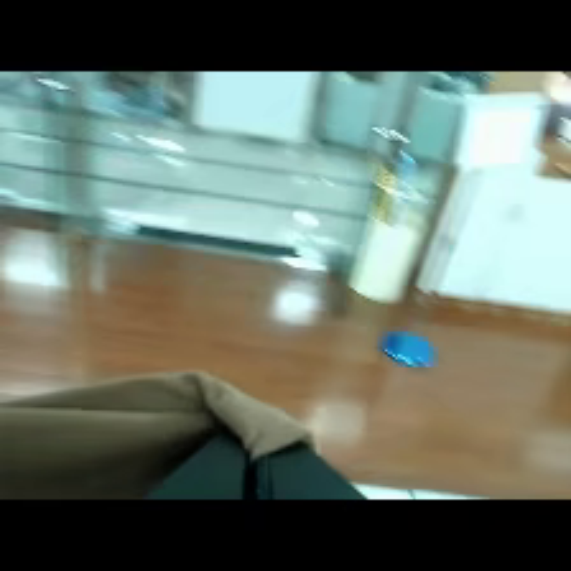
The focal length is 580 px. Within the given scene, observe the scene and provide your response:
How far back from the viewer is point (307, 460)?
153 mm

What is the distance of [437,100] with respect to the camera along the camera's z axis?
1189mm
